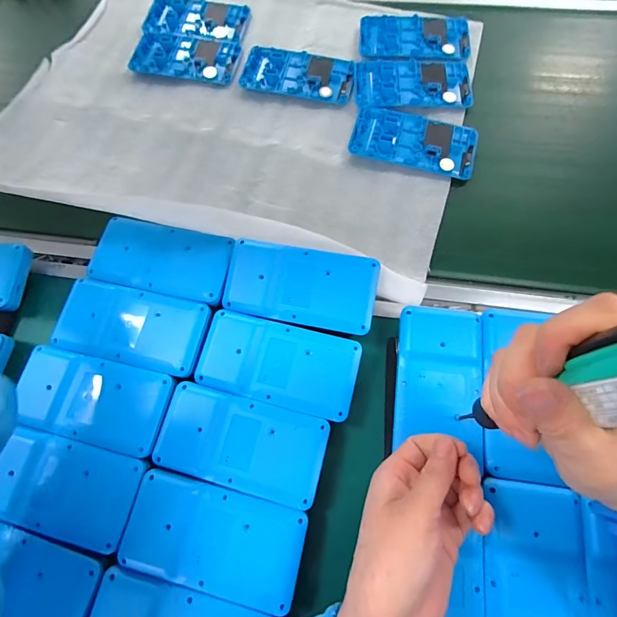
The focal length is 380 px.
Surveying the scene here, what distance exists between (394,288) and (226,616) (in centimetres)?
28.5

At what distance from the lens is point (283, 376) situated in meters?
0.332

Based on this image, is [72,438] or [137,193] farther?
[137,193]

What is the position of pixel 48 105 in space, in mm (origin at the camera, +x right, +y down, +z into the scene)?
(-327, -256, 479)

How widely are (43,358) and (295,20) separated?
0.512 meters

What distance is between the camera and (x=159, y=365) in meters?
0.345

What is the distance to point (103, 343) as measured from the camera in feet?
1.165

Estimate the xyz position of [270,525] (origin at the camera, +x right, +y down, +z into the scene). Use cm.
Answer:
(-2.9, 16.6, 29.8)

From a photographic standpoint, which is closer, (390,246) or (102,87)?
(390,246)

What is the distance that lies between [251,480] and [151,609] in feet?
0.365

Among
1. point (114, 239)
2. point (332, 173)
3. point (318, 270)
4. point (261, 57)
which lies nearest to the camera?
point (318, 270)

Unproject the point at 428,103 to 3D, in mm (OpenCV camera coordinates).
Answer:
(142, -242, 448)

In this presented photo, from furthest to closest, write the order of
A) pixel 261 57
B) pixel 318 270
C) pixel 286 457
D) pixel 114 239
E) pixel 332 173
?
pixel 261 57, pixel 332 173, pixel 114 239, pixel 318 270, pixel 286 457

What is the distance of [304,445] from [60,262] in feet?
1.075

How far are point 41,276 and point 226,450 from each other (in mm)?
287

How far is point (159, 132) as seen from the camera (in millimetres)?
457

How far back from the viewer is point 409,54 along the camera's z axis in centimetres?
47.4

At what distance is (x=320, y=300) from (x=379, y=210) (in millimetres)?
130

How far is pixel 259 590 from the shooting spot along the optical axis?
287 mm

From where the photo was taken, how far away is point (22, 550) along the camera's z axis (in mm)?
306

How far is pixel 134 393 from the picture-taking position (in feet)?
1.110

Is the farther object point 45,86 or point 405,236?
point 45,86

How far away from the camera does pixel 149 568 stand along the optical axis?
29.4 centimetres
